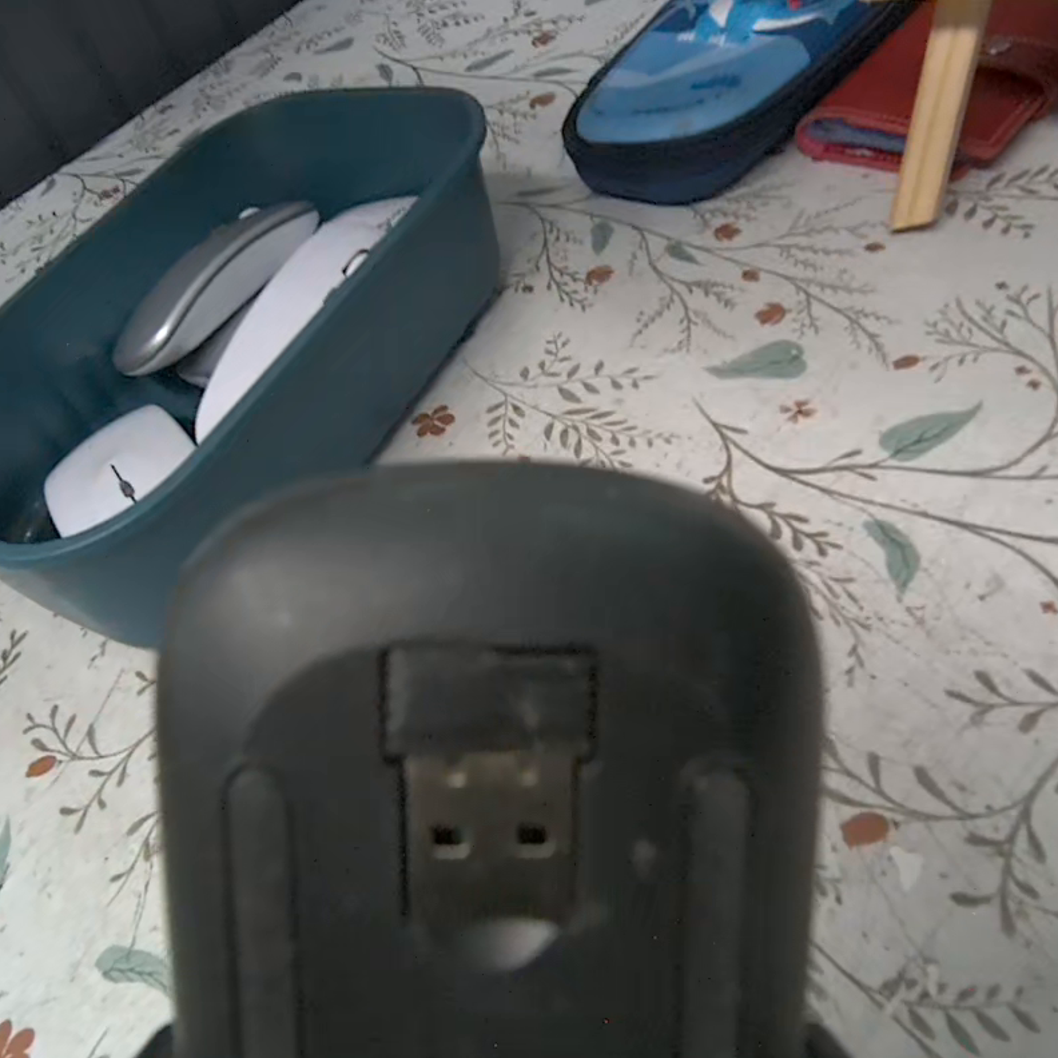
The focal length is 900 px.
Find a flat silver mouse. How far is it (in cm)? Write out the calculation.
Location: (218, 286)
Edges: (122, 372), (293, 201)
Span in pixels = √((293 − 122)² + (372 − 201)²) = 242 px
Real span ≈ 9.9 cm
Depth = focal length × real span ÷ span in pixels = 900 × 9.9 ÷ 242 = 36.8 cm
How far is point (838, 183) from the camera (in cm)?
35.7
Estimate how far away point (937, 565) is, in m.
0.24
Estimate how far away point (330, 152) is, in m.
0.41
